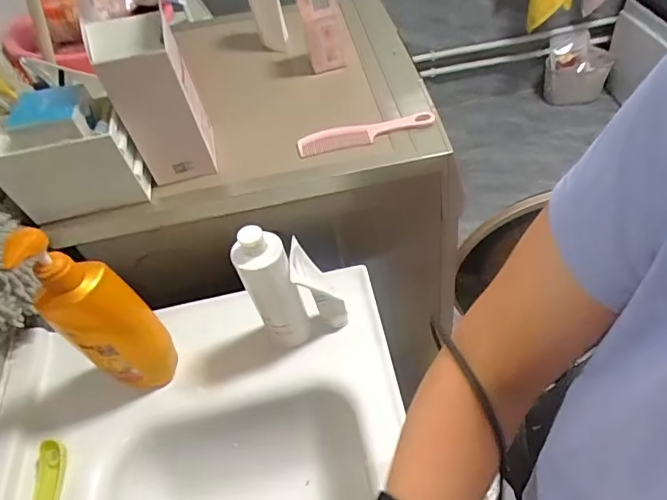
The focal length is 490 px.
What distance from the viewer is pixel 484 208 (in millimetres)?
1865

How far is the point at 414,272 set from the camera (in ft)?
3.243

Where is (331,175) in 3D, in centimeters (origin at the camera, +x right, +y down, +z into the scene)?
(0.2, -10.6, 73.0)

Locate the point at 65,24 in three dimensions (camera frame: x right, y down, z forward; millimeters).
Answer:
(-420, -354, 882)

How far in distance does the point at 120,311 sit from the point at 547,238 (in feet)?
1.595

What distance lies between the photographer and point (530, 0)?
1.699 m

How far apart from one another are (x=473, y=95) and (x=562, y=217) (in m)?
2.013

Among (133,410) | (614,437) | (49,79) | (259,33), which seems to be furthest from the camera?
(259,33)

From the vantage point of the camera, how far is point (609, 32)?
198.3 cm

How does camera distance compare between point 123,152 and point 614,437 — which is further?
point 123,152

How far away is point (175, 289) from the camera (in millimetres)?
902

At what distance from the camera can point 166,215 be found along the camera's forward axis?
29.06 inches

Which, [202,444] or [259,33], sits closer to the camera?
[202,444]

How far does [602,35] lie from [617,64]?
0.153m

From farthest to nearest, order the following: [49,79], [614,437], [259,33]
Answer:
[259,33] → [49,79] → [614,437]

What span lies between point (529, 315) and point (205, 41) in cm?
89.7

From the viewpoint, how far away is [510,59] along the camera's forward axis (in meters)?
2.041

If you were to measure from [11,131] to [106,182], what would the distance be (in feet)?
0.356

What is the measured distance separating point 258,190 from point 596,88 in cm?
197.7

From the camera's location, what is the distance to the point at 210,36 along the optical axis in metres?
0.997

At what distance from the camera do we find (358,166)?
0.729m

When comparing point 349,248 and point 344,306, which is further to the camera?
point 349,248

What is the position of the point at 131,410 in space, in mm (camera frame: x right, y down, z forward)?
(-257, 211, 649)
